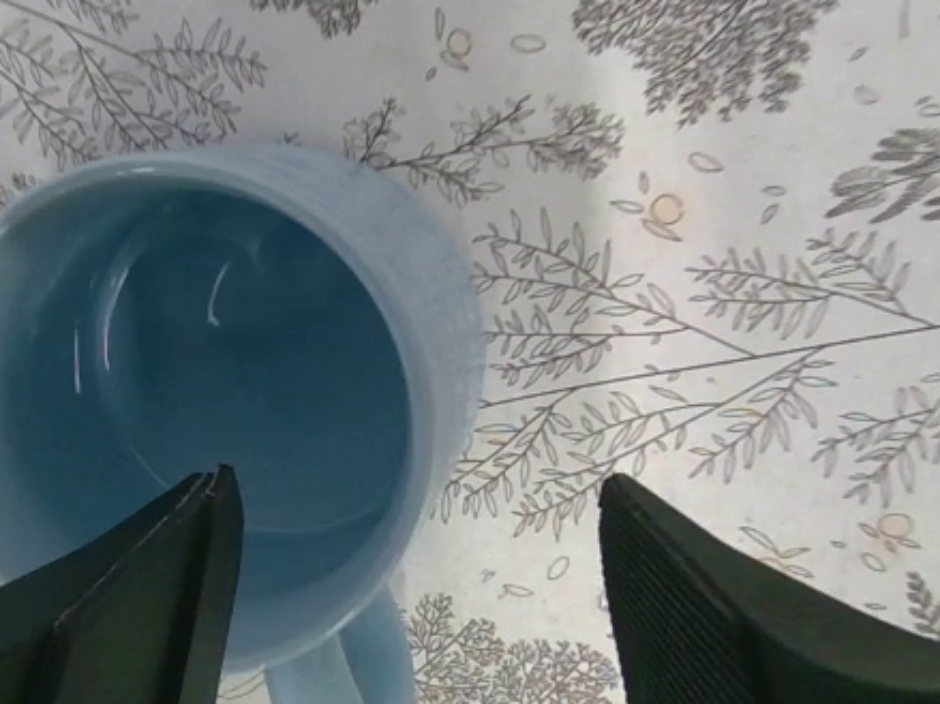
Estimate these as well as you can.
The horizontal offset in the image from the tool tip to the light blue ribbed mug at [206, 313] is 5 cm left.
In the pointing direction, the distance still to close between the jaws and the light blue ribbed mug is 8 cm.
